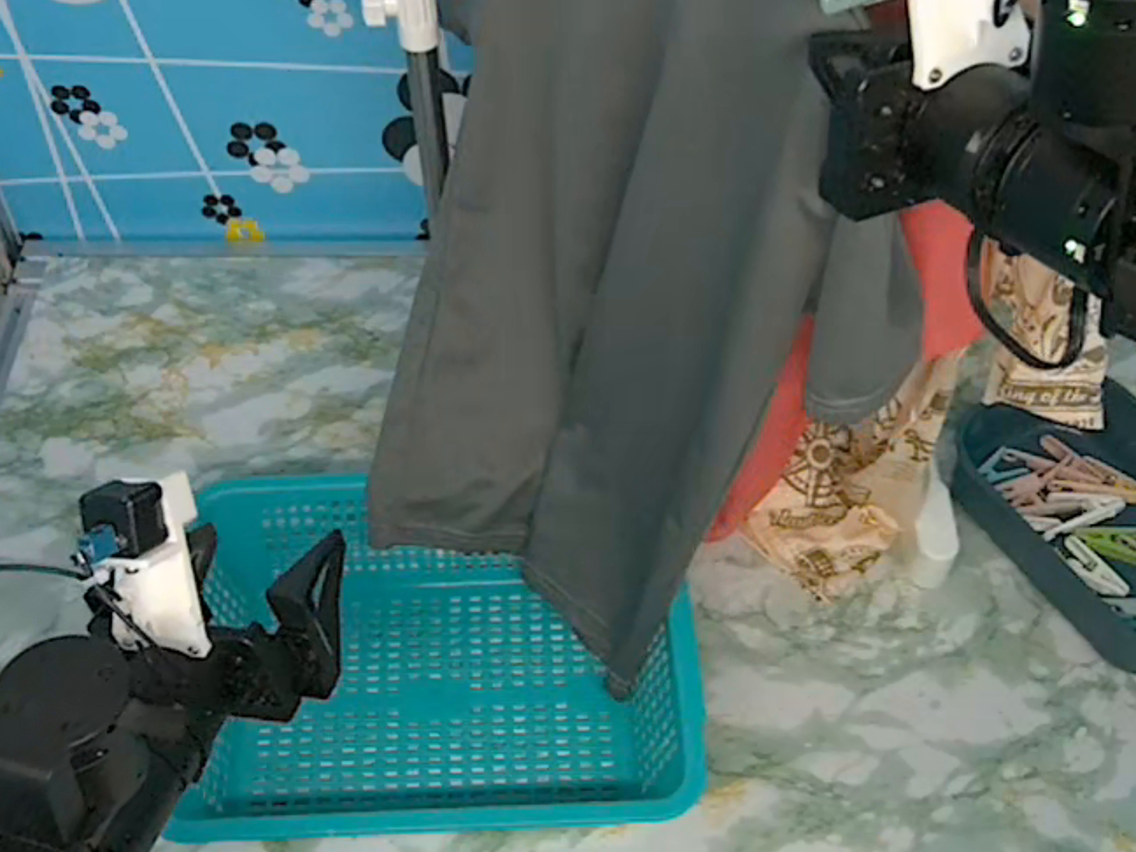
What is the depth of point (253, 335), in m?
1.166
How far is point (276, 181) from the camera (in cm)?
121.7
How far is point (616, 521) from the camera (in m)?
0.899
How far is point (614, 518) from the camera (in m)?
0.899
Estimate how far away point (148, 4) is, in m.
1.074
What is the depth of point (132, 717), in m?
0.534
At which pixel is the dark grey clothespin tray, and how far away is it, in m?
(1080, 516), 1.021 m
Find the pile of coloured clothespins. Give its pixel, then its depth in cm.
(1066, 500), 102.9 cm
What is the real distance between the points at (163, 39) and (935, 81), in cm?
77.0
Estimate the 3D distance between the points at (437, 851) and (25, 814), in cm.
40.9
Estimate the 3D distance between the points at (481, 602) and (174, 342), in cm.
38.5
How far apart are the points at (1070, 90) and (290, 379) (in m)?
0.827
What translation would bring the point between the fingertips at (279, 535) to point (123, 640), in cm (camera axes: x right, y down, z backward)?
-6.6, 4.4, 7.1
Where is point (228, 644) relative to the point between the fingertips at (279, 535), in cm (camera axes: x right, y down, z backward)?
-0.5, 4.0, 10.1
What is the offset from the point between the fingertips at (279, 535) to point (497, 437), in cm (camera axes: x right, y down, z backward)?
11.7, -4.5, -19.5
